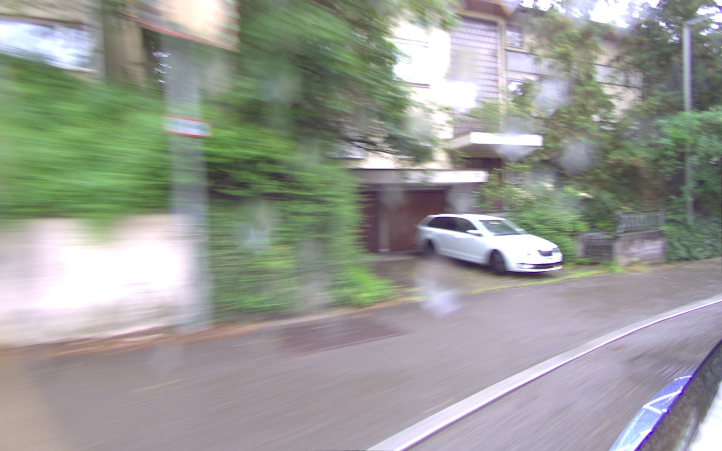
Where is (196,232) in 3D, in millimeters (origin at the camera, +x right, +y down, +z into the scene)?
(-2062, 140, 4808)

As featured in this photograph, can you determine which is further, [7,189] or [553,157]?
[553,157]

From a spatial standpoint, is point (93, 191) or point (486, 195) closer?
point (93, 191)

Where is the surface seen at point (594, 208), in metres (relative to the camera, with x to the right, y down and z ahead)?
(9.13, -0.48, 14.32)

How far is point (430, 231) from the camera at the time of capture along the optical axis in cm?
1206

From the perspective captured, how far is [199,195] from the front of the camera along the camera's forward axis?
16.1ft

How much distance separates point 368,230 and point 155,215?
976 cm

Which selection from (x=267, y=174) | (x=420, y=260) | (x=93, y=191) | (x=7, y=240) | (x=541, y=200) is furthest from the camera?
(x=541, y=200)

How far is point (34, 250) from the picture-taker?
13.1 feet

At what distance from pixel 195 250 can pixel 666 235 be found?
46.5ft

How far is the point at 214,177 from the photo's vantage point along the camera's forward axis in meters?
5.02

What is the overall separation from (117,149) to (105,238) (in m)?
1.05

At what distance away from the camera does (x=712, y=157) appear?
13057 millimetres

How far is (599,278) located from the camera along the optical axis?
30.4ft

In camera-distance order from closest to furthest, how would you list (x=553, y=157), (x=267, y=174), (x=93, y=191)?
(x=93, y=191), (x=267, y=174), (x=553, y=157)

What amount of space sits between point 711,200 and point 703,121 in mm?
3124

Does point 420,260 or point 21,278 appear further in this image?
point 420,260

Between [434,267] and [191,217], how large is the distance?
7323 mm

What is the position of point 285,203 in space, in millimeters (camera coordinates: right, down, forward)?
(-997, -243, 5266)

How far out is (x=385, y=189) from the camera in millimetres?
14070

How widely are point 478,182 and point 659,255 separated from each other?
5930mm

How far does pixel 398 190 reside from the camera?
14.3 metres

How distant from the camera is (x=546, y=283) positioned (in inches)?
336
